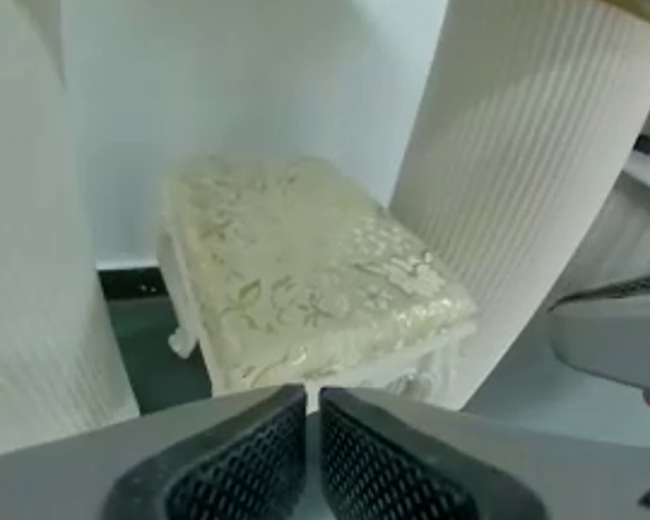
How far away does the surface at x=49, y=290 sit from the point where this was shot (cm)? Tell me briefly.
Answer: In camera coordinates, the surface at x=49, y=290 has a depth of 24.0 cm.
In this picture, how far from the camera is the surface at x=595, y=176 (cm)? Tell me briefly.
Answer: Measured from the camera, the surface at x=595, y=176 is 35.1 cm away.
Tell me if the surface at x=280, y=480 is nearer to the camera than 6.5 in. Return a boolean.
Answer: True
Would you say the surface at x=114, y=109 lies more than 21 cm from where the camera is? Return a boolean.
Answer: True
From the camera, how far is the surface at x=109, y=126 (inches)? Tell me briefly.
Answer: Looking through the camera, the surface at x=109, y=126 is about 20.2 in away.
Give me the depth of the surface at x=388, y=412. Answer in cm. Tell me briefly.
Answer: Along the camera's viewing axis, the surface at x=388, y=412 is 9.2 cm out.
